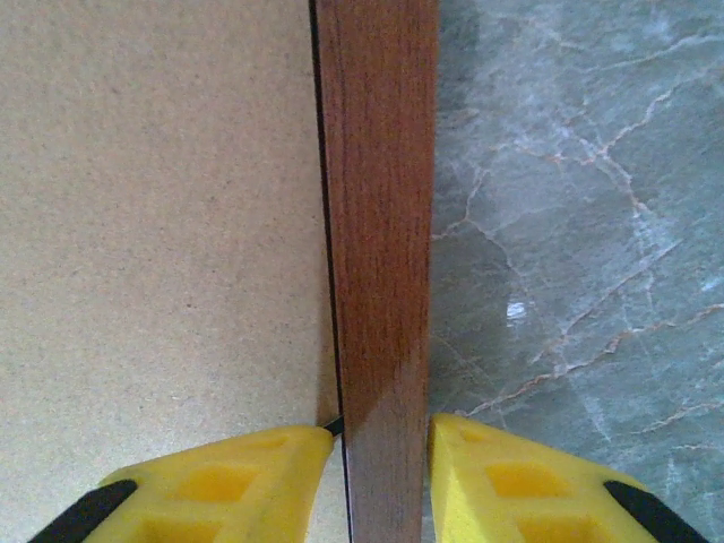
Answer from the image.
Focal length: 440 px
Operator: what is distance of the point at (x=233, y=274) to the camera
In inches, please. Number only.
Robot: 3.2
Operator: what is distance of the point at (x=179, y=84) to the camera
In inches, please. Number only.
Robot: 2.7
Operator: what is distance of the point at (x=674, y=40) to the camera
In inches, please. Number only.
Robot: 2.7
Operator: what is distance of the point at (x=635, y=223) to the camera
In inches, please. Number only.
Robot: 3.2
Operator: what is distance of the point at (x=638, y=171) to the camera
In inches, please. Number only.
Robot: 3.0
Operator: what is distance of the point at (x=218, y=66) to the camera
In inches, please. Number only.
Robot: 2.7
